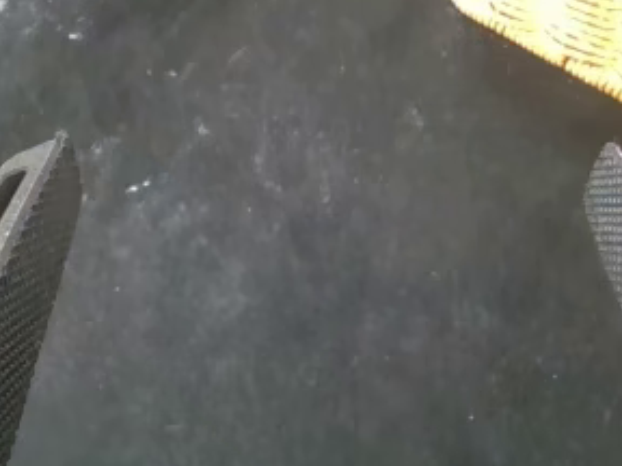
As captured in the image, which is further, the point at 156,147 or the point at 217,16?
the point at 217,16

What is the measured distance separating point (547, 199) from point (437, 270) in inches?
1.78

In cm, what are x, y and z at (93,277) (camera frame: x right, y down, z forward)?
(-8.7, 1.8, 27.9)

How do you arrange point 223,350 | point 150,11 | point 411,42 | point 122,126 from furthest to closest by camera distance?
point 150,11
point 122,126
point 411,42
point 223,350

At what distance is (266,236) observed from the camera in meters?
0.27

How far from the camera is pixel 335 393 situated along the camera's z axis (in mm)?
238

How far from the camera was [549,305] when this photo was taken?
232mm

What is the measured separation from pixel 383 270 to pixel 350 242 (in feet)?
0.05

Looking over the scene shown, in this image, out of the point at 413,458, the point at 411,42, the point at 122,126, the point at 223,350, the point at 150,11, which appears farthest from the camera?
the point at 150,11

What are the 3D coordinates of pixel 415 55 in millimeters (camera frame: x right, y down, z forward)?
(42, -72, 282)

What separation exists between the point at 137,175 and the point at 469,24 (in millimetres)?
150

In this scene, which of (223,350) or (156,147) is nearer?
(223,350)

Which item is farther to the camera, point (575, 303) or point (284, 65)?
point (284, 65)

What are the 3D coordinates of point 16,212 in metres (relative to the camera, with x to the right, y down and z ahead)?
(-0.045, -0.003, 0.104)

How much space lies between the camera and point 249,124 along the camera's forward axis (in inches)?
11.39

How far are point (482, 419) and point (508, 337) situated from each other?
0.03 metres

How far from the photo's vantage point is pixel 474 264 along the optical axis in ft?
0.80

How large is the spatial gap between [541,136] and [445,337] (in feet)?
0.27

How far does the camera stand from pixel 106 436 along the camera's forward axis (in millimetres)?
251

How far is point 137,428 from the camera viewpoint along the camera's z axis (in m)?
0.25

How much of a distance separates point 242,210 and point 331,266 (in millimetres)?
44

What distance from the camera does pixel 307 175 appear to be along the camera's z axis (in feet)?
0.90

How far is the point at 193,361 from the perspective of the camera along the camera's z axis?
255 millimetres
